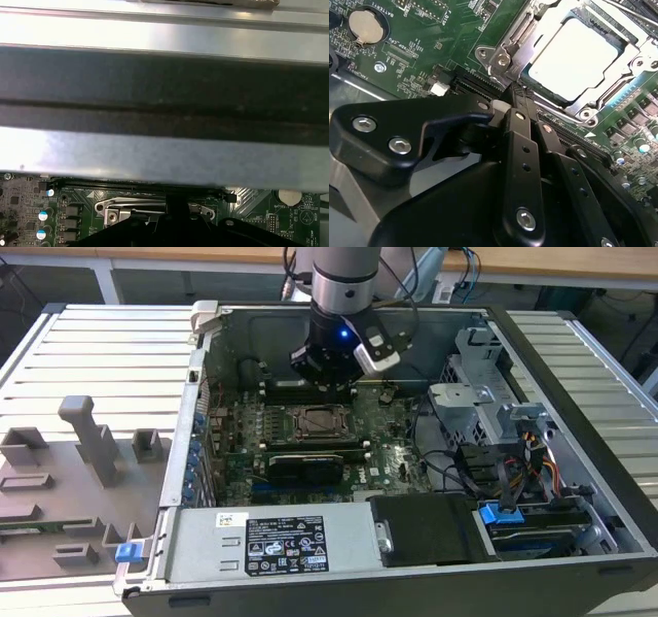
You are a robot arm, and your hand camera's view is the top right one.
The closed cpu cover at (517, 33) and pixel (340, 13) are eleven centimetres apart.
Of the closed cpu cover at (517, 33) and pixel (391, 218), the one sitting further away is the closed cpu cover at (517, 33).
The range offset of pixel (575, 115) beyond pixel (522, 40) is three centimetres.
